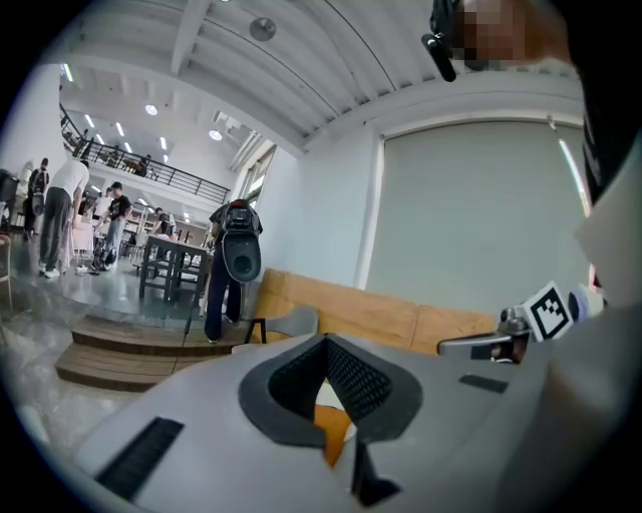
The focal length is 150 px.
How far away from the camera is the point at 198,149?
14.188ft

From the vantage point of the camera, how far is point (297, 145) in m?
1.780

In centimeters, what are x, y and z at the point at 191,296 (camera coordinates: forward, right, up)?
(163.5, -178.9, -52.4)

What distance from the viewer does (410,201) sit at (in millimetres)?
1017

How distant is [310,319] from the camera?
104.4 cm

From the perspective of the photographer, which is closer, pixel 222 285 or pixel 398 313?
pixel 398 313

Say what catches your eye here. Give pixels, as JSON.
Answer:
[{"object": "orange pillow", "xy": [331, 430]}]

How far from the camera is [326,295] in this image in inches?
43.61

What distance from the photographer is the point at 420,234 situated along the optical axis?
0.927 m

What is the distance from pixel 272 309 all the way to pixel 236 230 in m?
0.847

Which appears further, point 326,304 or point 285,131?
point 285,131

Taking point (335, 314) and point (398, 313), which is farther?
point (335, 314)

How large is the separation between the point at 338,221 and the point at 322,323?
0.819 m

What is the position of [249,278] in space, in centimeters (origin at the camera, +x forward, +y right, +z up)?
(119.3, -62.0, -17.3)

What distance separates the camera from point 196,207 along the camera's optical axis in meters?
4.998

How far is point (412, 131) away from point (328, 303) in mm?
1765

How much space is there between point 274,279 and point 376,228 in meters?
1.136

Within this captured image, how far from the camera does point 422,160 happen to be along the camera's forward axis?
39.03 inches
